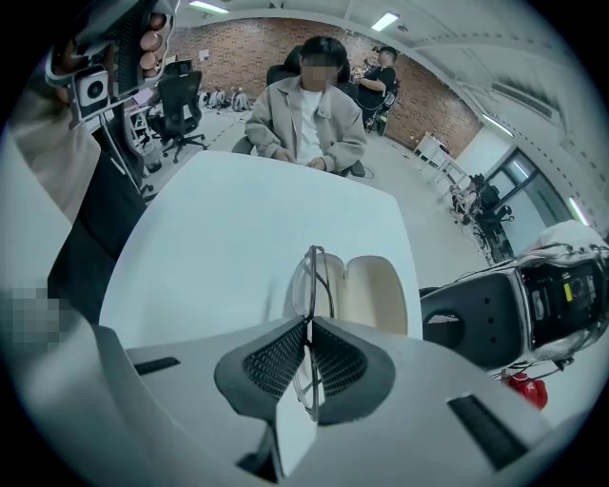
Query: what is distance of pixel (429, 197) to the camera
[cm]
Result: 216.0 centimetres
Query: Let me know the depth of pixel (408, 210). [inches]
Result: 69.2 inches
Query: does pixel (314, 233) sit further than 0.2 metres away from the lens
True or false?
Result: True
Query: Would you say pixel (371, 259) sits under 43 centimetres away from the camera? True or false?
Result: True
